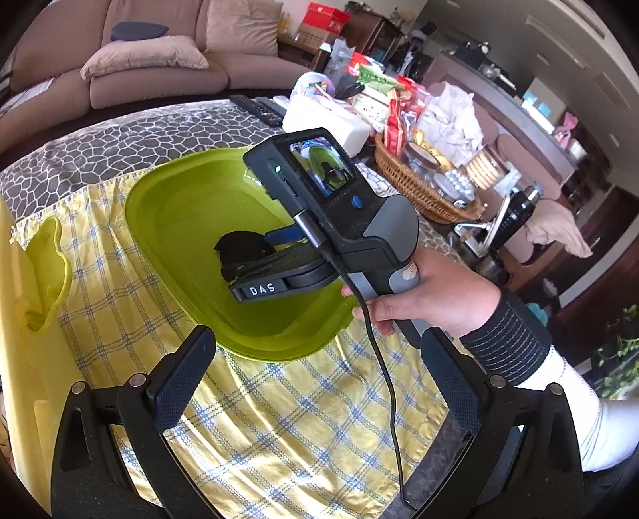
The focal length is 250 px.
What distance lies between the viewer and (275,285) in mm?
168

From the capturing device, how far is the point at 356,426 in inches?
7.86

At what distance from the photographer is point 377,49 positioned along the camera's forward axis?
185.9cm

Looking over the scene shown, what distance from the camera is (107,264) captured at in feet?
0.623

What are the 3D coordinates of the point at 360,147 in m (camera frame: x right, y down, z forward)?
(0.099, -0.254, 0.521)

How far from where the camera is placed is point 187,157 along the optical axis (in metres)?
0.270

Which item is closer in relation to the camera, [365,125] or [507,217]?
[365,125]

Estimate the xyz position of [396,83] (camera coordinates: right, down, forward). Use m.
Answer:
(0.224, -0.495, 0.547)

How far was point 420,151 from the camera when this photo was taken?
1.624 ft

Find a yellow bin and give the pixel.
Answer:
[24,319]

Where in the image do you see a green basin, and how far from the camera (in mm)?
(168, 200), 260 mm

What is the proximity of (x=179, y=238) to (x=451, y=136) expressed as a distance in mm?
1512

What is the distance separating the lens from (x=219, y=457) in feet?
0.456

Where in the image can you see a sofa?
[140, 68]

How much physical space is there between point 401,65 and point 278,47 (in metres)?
1.892

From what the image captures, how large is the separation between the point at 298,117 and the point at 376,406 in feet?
1.753

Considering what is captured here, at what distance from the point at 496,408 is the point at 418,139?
68.8cm

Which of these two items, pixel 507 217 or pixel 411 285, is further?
pixel 507 217

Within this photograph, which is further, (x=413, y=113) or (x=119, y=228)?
(x=413, y=113)

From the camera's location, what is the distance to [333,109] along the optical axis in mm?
485
